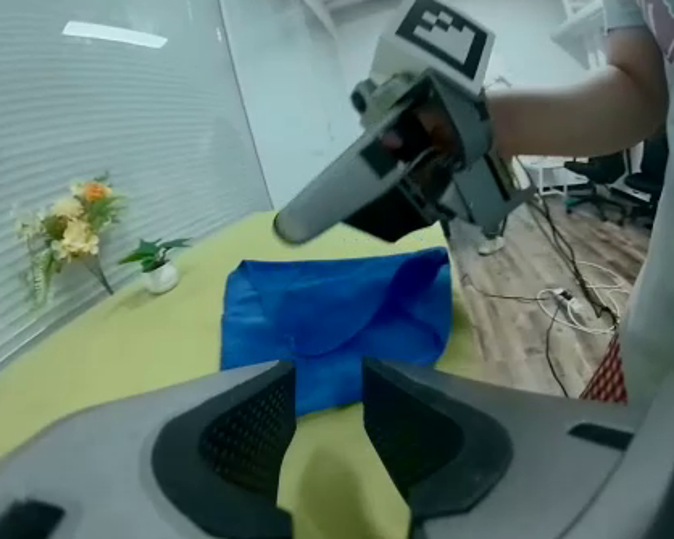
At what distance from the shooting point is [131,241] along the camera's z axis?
446 mm

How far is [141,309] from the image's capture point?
310 millimetres

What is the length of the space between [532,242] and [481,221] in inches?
84.01

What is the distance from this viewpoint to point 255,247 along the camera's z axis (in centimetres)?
46.6

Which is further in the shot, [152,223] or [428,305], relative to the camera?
[152,223]

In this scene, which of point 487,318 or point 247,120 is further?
point 487,318

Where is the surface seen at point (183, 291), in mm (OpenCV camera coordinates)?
(-240, 39, 344)

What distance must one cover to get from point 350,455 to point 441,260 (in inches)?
7.51

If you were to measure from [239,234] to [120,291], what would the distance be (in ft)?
1.005

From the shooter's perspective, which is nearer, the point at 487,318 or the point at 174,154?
the point at 174,154

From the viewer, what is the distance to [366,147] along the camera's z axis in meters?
0.118

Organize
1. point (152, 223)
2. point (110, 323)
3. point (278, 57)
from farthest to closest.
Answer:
point (278, 57)
point (152, 223)
point (110, 323)

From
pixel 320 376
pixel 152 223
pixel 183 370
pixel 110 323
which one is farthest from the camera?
pixel 152 223

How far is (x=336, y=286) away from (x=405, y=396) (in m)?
0.184

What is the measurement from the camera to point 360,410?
0.140 metres

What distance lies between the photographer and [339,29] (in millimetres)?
2076

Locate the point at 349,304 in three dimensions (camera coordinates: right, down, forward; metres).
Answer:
(0.011, 0.033, 0.229)

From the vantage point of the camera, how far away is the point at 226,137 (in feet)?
2.368

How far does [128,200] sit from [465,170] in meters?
0.636

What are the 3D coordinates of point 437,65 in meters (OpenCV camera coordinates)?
(0.055, -0.106, 0.097)

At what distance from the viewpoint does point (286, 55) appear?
1.096 meters

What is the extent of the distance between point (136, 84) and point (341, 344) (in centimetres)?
75.0

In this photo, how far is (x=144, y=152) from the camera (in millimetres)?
454
